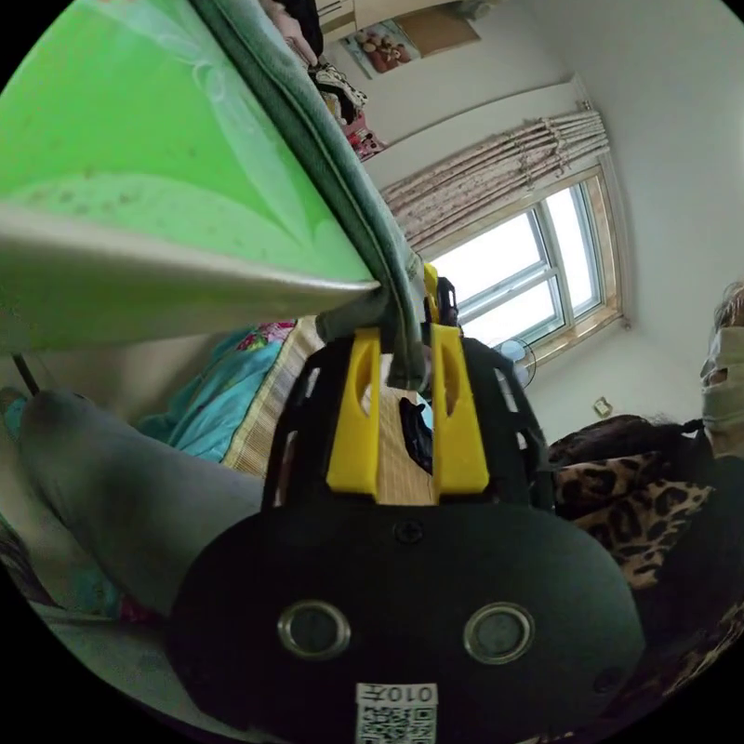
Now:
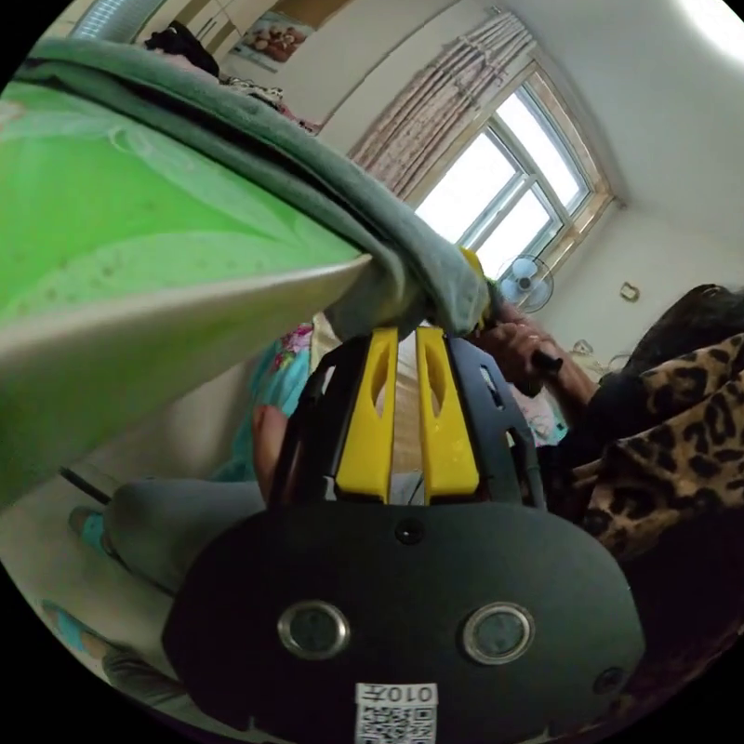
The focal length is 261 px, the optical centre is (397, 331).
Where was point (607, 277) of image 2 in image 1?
[587, 385]
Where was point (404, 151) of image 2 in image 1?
[448, 200]
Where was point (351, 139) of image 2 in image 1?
[407, 169]
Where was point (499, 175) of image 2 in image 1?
[524, 257]
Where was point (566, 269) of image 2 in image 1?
[552, 365]
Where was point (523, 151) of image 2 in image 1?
[554, 243]
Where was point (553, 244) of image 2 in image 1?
[548, 338]
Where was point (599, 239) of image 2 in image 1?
[593, 348]
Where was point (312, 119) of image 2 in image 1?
[380, 136]
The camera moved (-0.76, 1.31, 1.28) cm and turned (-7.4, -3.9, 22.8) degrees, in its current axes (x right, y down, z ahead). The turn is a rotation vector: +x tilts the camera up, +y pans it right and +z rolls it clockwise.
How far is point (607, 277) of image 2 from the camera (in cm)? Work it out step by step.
Match in image 1: (587, 385)
Lens distortion: too large to triangulate
Depth by eye ≈ 230.4 cm
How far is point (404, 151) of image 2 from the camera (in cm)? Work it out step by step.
Match in image 1: (448, 200)
Lens distortion: too large to triangulate
Depth by eye ≈ 166.6 cm
